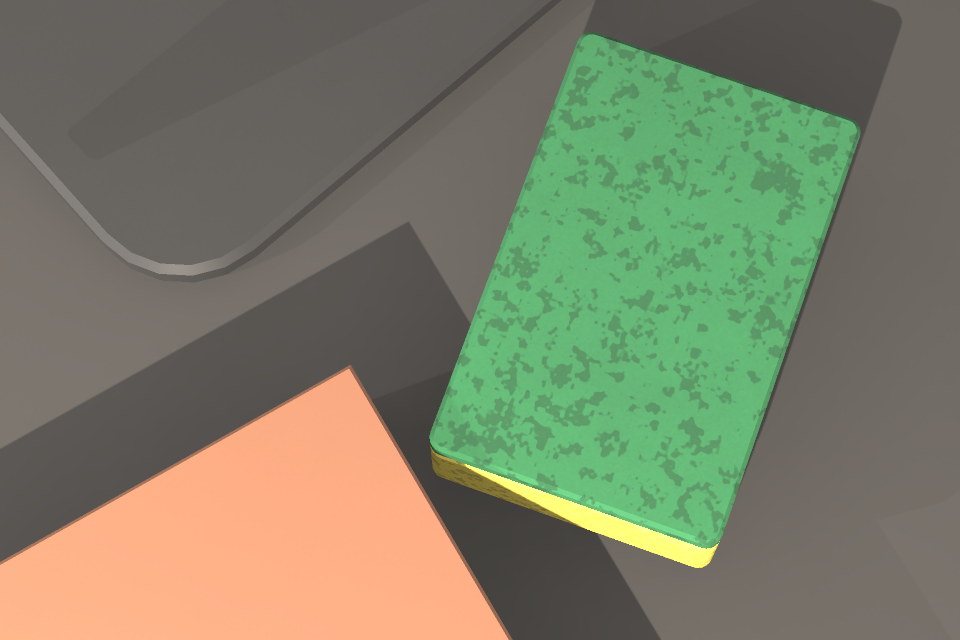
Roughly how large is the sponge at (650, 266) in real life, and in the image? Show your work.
Actual span ≈ 11.0 cm
Edge pixels: (563, 520), (717, 73)
Span in the image = √((717 − 563)² + (520 − 73)²) = 473 px
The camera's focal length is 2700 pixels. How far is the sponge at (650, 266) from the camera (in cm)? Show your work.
Distance = focal length × actual span ÷ span in the image = 2700 × 11.0 ÷ 473 = 62.8 cm
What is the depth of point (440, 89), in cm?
65.1
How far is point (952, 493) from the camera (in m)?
0.634
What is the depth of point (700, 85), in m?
0.626
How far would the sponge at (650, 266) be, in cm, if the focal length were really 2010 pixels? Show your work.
Distance = focal length × actual span ÷ span in the image = 2010 × 11.0 ÷ 473 = 46.7 cm
